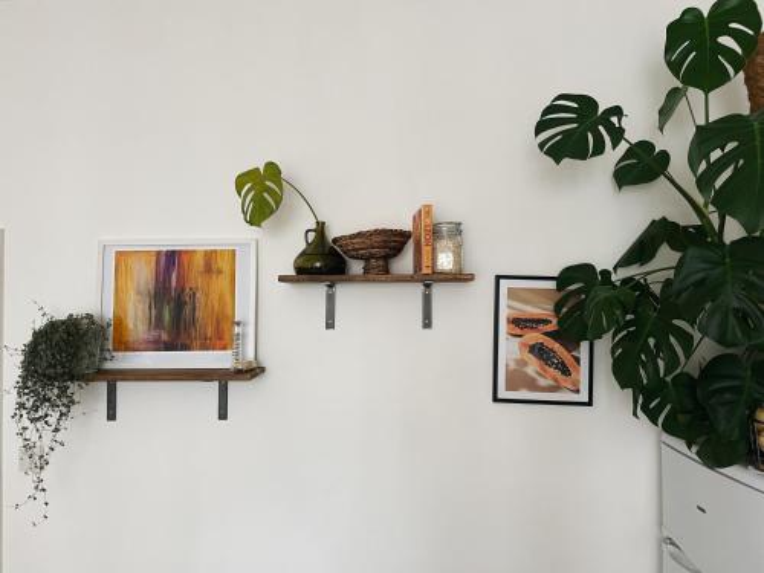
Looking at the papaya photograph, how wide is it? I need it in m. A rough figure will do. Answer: 0.3 metres.
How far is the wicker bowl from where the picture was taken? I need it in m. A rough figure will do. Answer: 1.4 metres.
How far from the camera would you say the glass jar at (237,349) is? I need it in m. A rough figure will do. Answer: 1.5 metres.
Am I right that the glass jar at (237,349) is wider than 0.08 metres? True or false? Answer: False.
